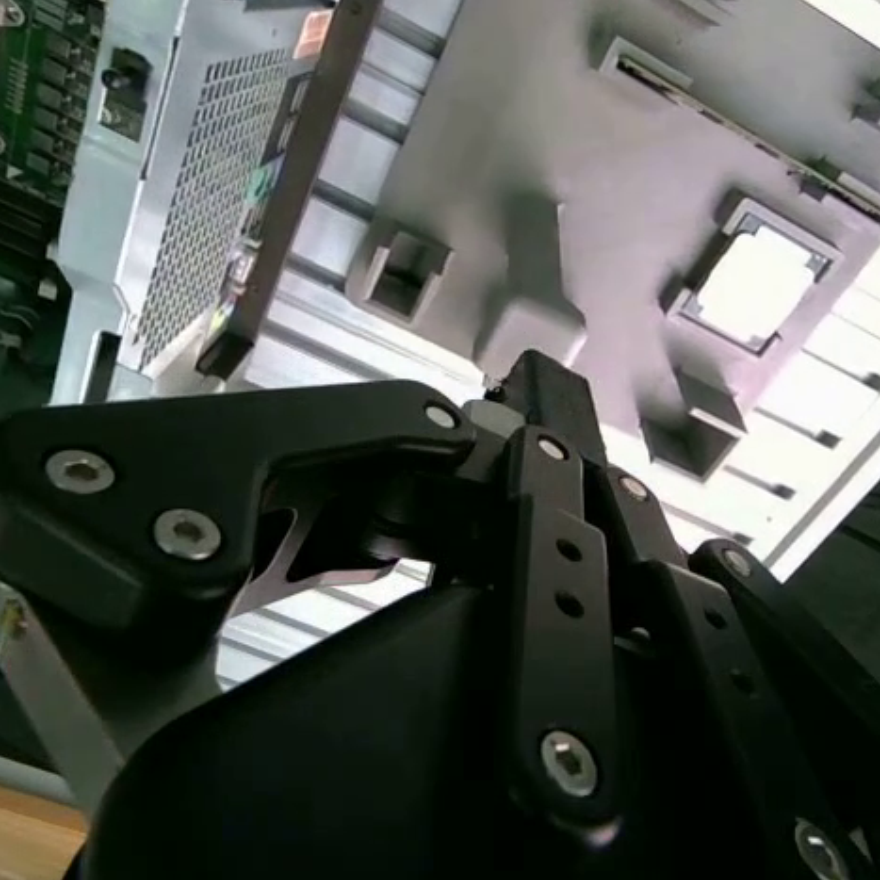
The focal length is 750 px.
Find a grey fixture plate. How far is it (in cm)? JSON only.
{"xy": [521, 117], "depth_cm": 32.6}
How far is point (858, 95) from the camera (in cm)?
31.6
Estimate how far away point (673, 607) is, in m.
0.096
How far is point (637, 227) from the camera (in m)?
0.349
